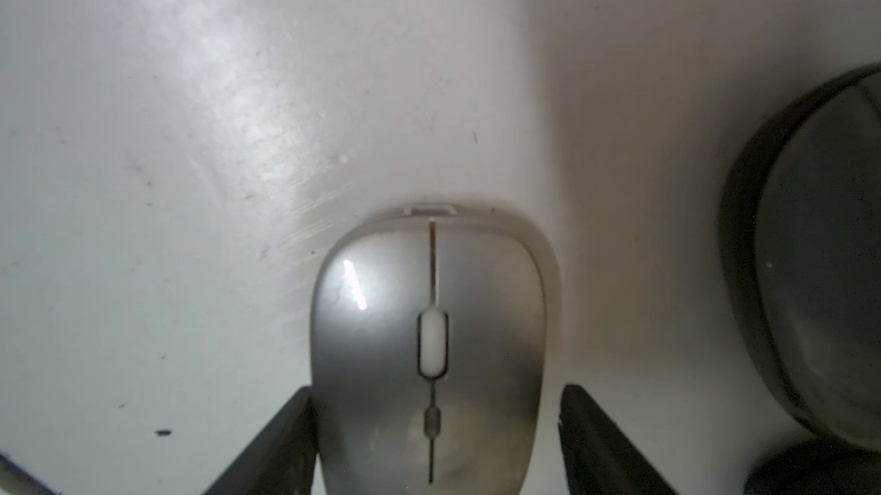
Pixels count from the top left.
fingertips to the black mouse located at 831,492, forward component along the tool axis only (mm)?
12mm.
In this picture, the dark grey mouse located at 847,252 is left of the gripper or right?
Right.
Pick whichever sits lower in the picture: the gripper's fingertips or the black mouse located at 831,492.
The black mouse located at 831,492.
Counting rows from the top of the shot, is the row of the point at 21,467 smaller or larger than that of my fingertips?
Larger.
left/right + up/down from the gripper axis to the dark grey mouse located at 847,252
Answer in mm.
95mm right and 42mm up.
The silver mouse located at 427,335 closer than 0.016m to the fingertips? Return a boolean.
False
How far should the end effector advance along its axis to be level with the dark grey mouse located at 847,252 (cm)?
0.8cm.
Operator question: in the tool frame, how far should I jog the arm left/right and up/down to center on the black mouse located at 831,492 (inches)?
5.7in right and 2.2in down.
